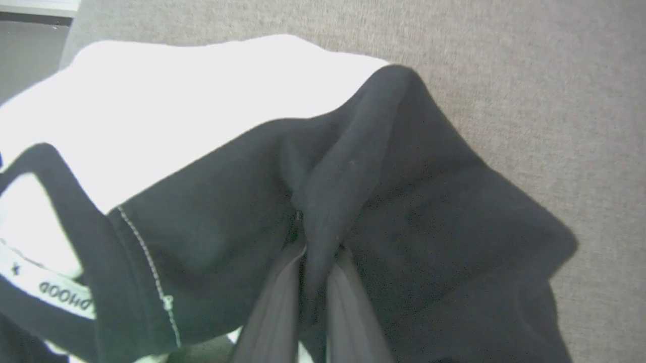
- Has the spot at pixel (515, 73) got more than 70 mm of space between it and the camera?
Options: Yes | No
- Yes
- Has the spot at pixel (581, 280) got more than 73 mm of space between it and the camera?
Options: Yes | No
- Yes
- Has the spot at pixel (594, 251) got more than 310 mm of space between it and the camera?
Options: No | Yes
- No
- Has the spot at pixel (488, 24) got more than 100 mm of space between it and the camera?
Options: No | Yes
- Yes
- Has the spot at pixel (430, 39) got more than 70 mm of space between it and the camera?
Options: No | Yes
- Yes
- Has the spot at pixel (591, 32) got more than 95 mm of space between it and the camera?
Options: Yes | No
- Yes
